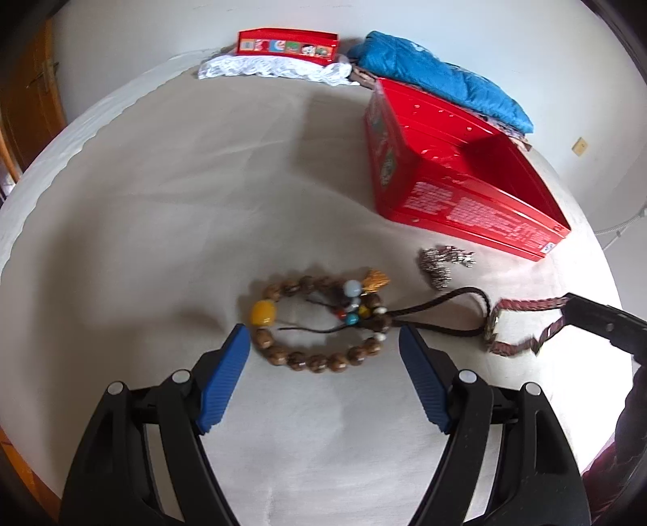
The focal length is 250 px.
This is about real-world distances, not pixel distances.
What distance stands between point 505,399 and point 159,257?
0.681ft

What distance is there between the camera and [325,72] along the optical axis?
382 mm

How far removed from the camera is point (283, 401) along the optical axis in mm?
120

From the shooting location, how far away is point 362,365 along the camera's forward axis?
0.140 metres

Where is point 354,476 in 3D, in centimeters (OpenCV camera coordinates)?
(1.7, 12.0, 10.3)

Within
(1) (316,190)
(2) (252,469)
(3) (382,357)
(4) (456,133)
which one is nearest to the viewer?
(2) (252,469)

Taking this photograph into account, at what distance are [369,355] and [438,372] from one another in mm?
64

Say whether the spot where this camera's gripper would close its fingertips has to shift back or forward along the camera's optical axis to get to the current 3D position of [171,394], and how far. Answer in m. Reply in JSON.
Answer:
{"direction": "back", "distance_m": 0.071}

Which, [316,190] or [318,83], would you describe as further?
[318,83]

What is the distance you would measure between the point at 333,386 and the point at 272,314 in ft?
0.177

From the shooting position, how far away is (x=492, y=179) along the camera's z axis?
0.319 m

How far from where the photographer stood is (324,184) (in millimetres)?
215

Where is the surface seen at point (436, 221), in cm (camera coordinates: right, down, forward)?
(9.9, -4.0, 20.2)

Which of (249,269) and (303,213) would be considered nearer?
(249,269)

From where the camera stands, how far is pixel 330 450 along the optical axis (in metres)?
0.110

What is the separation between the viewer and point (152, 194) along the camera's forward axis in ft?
0.573

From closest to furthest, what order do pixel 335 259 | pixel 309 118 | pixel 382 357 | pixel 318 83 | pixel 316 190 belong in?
pixel 382 357, pixel 335 259, pixel 316 190, pixel 309 118, pixel 318 83

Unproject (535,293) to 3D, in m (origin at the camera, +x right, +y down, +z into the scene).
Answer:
(0.242, 0.031, 0.207)

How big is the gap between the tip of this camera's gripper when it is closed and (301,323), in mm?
21

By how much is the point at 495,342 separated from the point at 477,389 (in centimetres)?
13.7

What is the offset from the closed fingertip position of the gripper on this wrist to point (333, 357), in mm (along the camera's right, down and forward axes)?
(5, 17, 4)

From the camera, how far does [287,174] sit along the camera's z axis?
213 millimetres

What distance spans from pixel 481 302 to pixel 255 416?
0.635 feet

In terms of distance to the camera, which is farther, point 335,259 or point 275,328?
point 335,259

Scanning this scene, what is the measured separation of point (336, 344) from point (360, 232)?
0.299 feet

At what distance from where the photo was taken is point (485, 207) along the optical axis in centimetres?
18.0

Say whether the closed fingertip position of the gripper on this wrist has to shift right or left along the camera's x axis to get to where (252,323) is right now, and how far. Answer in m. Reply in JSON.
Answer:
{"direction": "left", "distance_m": 0.041}
